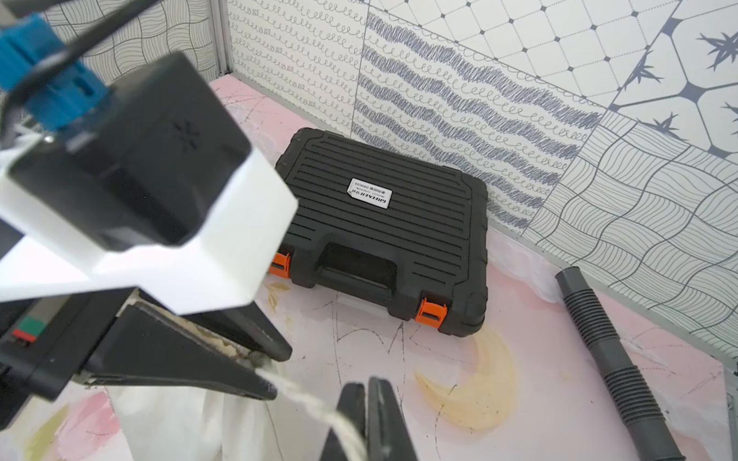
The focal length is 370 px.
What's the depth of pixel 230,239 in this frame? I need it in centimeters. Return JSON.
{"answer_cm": 8}
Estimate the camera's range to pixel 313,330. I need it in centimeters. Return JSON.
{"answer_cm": 53}
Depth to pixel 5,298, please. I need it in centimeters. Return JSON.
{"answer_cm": 10}
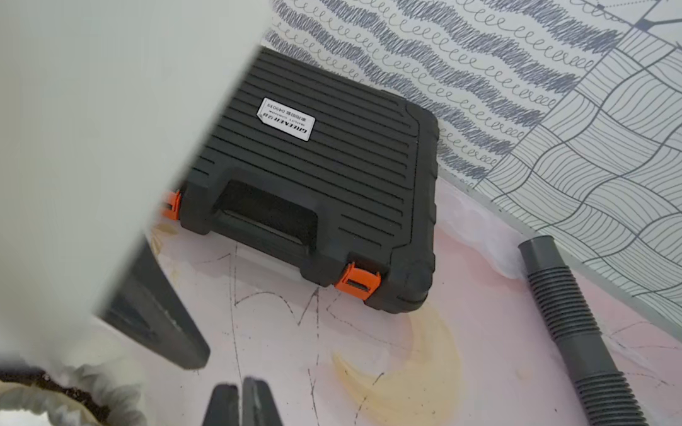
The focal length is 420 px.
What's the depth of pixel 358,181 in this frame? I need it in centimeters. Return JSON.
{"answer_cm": 51}
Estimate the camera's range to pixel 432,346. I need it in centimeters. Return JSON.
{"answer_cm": 53}
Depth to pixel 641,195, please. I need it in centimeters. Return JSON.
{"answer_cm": 61}
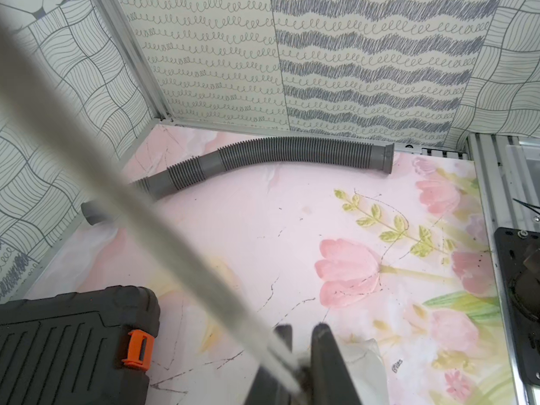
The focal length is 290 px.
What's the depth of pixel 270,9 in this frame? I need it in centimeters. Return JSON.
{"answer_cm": 49}
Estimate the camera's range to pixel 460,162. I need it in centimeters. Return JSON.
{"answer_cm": 52}
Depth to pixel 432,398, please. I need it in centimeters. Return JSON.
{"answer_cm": 35}
